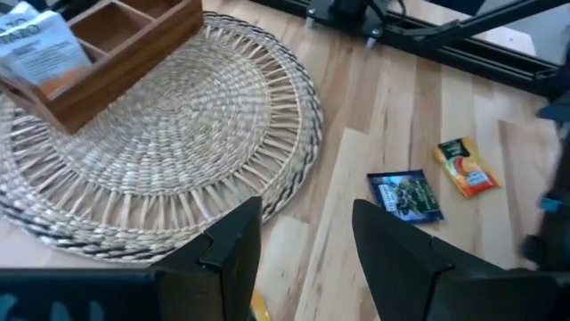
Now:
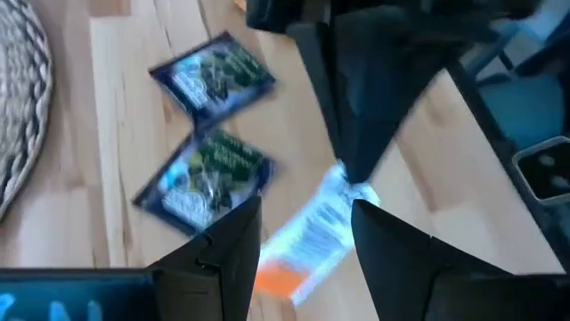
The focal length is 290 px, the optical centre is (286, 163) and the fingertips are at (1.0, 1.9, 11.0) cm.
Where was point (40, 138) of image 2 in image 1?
[300, 186]
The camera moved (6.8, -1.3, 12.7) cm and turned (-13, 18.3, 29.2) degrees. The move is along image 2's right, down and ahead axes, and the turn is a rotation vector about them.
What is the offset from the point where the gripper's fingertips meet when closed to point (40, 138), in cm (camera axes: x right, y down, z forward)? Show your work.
In image 1: (300, 186)
Lens distortion: small
With the camera's turn undone = (300, 186) rotated by (13, -18.3, -29.2) degrees = (202, 136)
Parallax in x = 202 − 40 = 162 px
Pixels from centre = 202 − 286 = -84 px
Depth = (focal length × move right − pixels from centre × move ahead) / parallax = (290 × 6.8 − (-84) × 12.7) / 162 = (1972 − (-1066.8)) / 162 = 3038.8 / 162 = 18.8 cm
Right of the camera ≈ -16.3 cm
Down from the camera ≈ -1.6 cm
From the fingertips = (right, down, depth) − fingertips = (-16.3, -1.6, 18.8) − (1.0, 1.9, 11.0) = (-17.3, -3.5, 7.8) cm
Between the fingers? no
